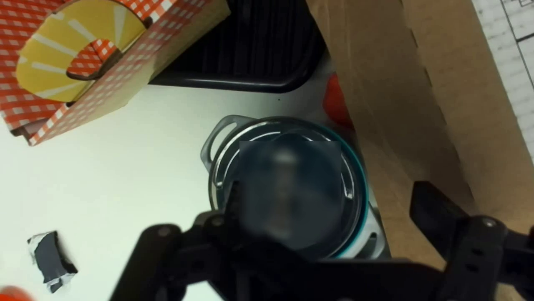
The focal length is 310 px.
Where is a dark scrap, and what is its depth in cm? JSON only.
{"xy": [52, 259], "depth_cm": 38.7}
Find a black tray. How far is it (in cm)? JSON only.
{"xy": [258, 46], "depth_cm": 28.2}
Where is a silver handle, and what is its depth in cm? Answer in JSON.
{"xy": [212, 136], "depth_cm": 23.3}
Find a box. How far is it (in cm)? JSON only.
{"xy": [417, 125], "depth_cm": 17.0}
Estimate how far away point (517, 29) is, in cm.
14.5
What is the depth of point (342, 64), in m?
0.193
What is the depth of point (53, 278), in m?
0.389
